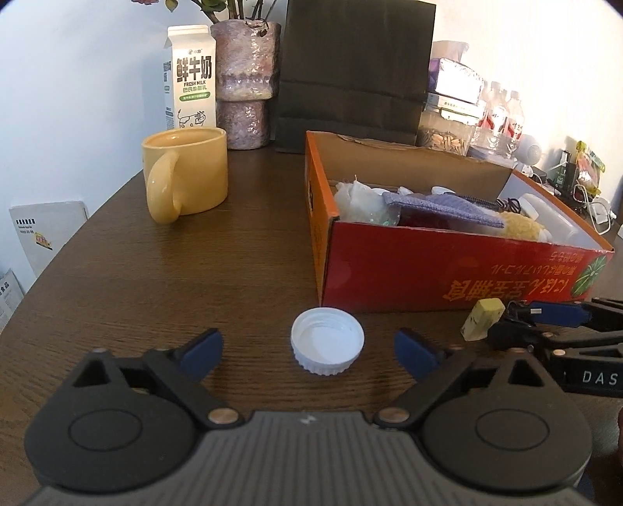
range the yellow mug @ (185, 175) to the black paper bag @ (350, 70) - 0.34 m
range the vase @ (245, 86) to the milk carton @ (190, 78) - 0.09 m
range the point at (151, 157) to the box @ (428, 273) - 0.26 m
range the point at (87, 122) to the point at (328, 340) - 0.77 m
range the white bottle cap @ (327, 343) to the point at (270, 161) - 0.36 m
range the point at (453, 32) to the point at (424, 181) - 0.43 m
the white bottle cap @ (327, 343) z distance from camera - 0.16 m
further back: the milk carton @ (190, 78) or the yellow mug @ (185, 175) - the milk carton
